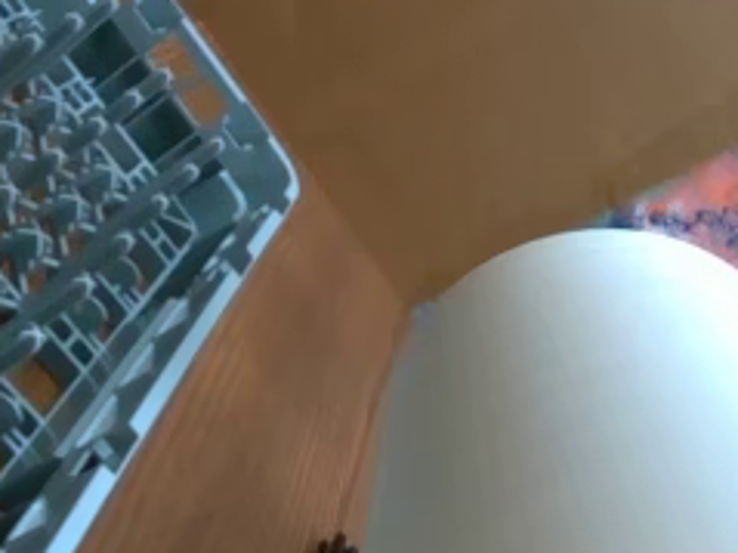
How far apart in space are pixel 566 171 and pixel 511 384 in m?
0.853

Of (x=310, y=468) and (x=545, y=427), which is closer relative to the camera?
(x=545, y=427)

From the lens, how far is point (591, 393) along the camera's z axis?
0.098 m

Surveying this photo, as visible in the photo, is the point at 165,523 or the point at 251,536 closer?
the point at 165,523

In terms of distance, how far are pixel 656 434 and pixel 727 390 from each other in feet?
0.034

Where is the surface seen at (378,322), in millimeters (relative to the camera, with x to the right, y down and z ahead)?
(8, 44, 935)

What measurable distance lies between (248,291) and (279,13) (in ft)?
0.945

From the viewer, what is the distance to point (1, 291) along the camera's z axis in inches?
19.97

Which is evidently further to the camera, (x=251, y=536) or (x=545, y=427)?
(x=251, y=536)

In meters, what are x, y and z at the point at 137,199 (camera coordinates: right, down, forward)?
(-0.144, -0.047, 0.627)

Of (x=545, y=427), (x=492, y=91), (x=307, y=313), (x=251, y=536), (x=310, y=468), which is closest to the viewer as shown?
(x=545, y=427)

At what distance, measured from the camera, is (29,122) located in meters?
0.609

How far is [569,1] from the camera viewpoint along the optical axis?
34.62 inches

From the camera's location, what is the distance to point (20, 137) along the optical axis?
1.860 feet

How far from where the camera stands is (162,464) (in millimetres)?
577

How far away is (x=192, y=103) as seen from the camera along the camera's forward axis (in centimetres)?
67.9

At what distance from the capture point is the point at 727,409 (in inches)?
3.49

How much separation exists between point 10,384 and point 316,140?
0.510 meters

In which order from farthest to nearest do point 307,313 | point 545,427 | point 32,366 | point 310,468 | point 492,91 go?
point 492,91 → point 307,313 → point 310,468 → point 32,366 → point 545,427

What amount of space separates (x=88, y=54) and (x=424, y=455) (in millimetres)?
618

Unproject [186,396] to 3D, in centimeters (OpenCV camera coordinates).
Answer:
(-11.6, 7.7, 63.0)

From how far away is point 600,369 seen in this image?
4.03 inches

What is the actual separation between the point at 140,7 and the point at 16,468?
337 millimetres
